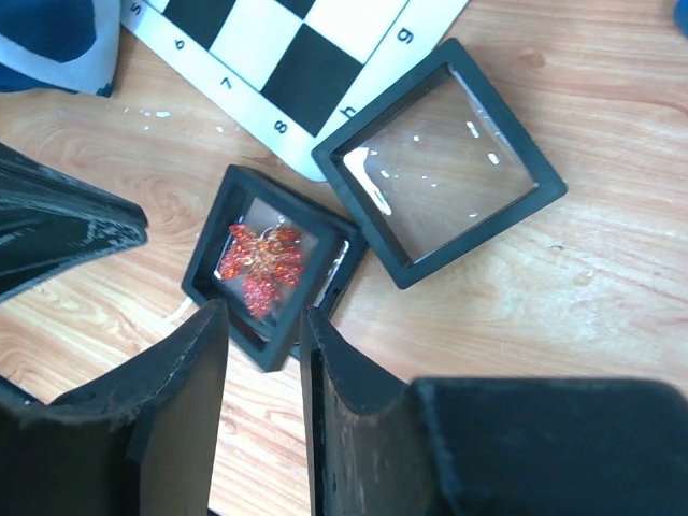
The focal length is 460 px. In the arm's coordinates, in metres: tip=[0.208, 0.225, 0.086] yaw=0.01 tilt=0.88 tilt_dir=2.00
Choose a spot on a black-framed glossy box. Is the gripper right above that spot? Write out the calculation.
Black-framed glossy box: at (434, 166)
Spot straight below the gripper: (326, 284)
Gap right in the image ≈ 0.042 m
Gap up in the image ≈ 0.051 m
Image right, in the arm's axes = (cos(yaw), sin(yaw)) = (cos(0.01), sin(0.01)) = (1.000, 0.010)
Image up, in the arm's axes = (-sin(yaw), cos(yaw)) = (-0.010, 1.000)
Move = gap right × image right + gap up × image up = 0.042 × (1.000, 0.010) + 0.051 × (-0.010, 1.000) = (0.041, 0.051) m
New position = tip + move = (0.208, 0.225) + (0.041, 0.051) = (0.249, 0.276) m
Distance to move = √(0.041² + 0.051²) = 0.065 m
Lined up (within 0.02 m)? 0.065 ≥ 0.02, so no
